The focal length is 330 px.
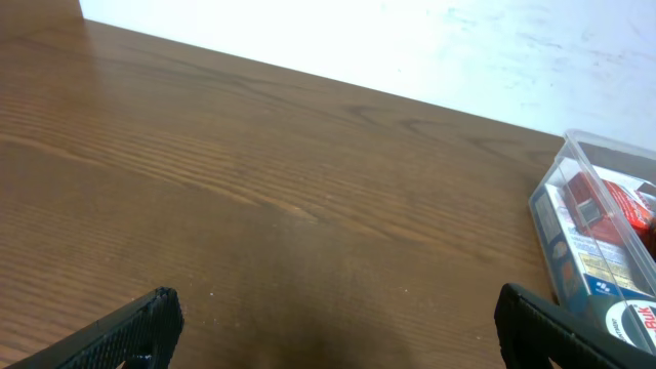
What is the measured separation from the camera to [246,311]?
24.8 centimetres

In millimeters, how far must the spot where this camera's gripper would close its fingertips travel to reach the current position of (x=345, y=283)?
194

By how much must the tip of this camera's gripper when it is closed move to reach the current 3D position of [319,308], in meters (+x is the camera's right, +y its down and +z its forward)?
(-0.008, 0.062, 0.165)

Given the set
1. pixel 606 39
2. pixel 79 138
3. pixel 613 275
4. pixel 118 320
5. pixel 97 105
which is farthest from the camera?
pixel 606 39

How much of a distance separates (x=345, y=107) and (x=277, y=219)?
0.267 metres

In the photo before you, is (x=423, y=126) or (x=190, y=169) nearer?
(x=190, y=169)

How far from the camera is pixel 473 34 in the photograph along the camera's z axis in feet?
1.686

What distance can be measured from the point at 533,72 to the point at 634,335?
43.0 centimetres

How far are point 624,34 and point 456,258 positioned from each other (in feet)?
1.474

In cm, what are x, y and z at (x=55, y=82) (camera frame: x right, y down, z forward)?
(-36.1, -13.5, 43.2)

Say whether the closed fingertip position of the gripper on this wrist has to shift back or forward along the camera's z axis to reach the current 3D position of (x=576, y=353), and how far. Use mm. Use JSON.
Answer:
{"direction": "back", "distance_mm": 31}

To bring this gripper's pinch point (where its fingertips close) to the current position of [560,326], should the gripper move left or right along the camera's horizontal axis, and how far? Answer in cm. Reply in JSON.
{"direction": "right", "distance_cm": 4.9}

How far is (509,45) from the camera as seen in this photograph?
51.5 centimetres

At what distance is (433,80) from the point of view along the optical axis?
1.870 ft

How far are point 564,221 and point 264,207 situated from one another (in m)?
0.310

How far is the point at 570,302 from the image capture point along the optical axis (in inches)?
11.60

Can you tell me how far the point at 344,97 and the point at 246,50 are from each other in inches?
8.04

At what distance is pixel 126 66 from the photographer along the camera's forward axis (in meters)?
0.500

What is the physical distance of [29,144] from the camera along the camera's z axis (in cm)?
33.9

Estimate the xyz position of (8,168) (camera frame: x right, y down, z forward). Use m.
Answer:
(-0.302, -0.016, 0.309)

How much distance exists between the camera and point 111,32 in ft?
1.913

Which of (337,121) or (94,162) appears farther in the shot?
(337,121)

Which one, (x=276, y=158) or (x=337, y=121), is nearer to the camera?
(x=276, y=158)

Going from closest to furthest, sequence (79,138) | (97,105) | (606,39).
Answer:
1. (79,138)
2. (97,105)
3. (606,39)

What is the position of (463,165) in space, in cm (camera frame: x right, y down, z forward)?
(18.4, -2.8, 45.9)

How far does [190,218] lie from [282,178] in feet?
0.350

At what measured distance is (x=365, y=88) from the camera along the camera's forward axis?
1.946ft
